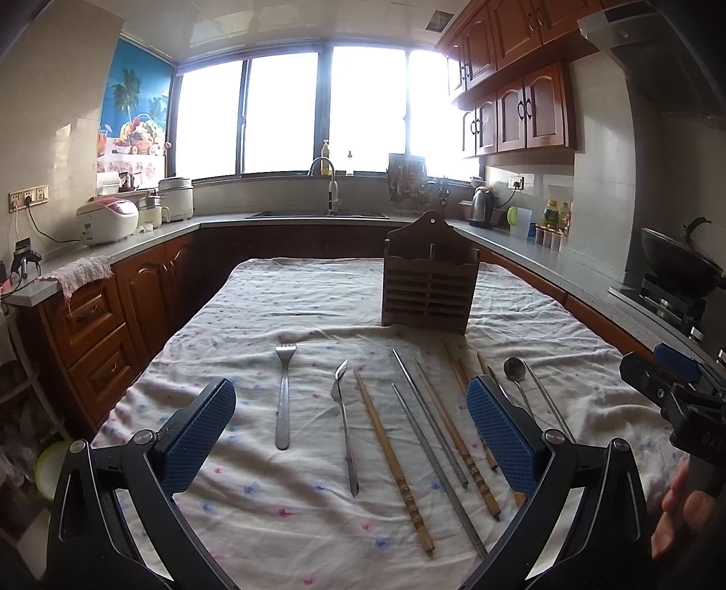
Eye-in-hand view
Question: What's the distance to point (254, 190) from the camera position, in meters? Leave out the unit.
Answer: 1.889

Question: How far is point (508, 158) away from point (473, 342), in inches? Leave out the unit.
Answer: 62.7

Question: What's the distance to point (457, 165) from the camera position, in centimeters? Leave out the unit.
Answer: 194.7

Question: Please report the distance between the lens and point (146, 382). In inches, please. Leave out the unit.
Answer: 10.6

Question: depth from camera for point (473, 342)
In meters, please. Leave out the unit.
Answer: 0.403

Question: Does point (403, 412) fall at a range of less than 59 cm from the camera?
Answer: yes

